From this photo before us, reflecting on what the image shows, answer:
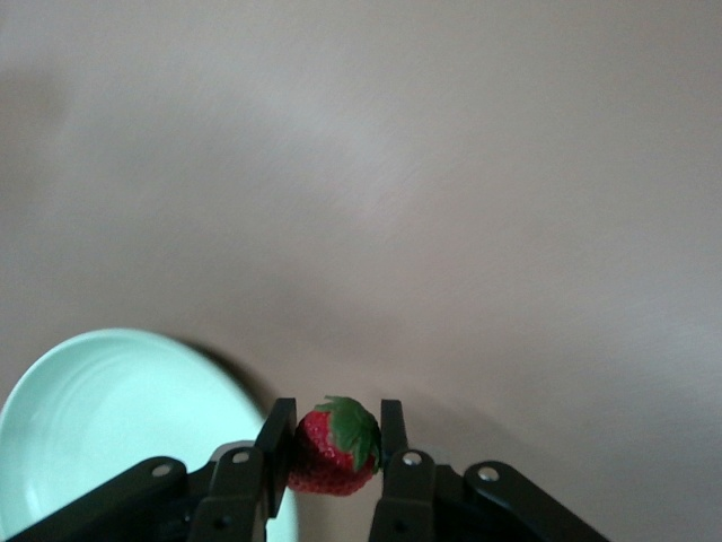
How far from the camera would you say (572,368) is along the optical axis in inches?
8.39

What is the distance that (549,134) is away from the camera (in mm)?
210

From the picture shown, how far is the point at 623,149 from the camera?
0.666 feet

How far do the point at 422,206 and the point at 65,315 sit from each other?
0.237 m

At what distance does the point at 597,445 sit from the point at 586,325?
0.194 feet

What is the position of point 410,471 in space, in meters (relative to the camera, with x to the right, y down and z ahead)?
(0.012, 0.050, 0.112)

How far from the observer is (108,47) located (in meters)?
0.262

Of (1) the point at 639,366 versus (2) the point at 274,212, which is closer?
(1) the point at 639,366

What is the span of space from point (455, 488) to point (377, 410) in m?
0.126

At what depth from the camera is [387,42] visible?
0.738 ft

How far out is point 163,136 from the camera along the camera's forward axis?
0.257 metres

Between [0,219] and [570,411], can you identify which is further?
[0,219]

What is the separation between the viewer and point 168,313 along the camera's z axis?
262mm

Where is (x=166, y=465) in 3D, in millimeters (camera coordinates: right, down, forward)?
(-50, 48, 110)

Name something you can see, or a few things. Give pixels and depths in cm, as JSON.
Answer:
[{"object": "pale mint plate", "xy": [114, 418], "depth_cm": 26.8}, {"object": "red strawberry", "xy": [331, 448], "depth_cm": 14.0}]

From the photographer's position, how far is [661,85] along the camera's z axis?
19.8 centimetres

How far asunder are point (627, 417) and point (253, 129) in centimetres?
24.4

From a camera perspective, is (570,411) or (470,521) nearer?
(470,521)
